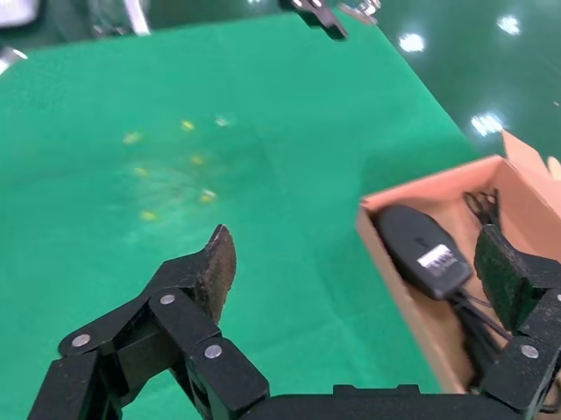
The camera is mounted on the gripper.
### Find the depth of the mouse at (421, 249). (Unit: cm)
34.6 cm.

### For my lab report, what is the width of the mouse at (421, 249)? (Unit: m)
0.057 m.

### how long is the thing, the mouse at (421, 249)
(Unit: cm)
10.0 cm.

